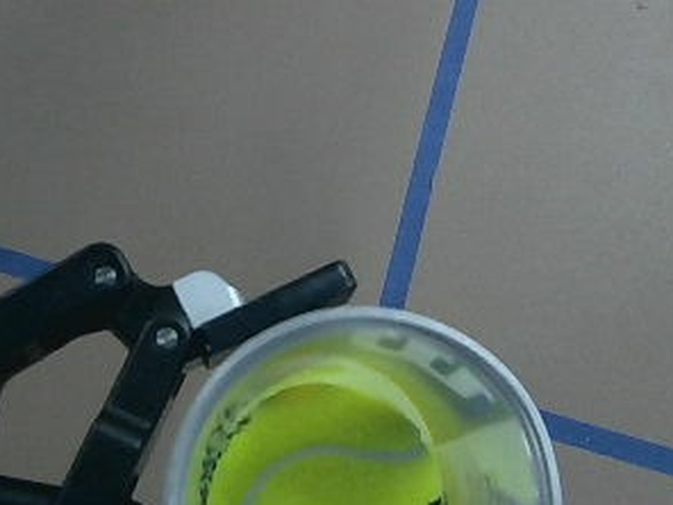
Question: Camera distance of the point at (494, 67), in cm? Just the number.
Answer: 45.1

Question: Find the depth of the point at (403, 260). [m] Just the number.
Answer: 0.431

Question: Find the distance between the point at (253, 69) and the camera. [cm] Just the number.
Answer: 44.7

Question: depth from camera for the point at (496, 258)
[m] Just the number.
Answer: 0.433

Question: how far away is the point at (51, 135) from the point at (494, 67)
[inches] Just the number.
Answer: 7.6

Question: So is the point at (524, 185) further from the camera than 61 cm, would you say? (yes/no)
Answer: No.

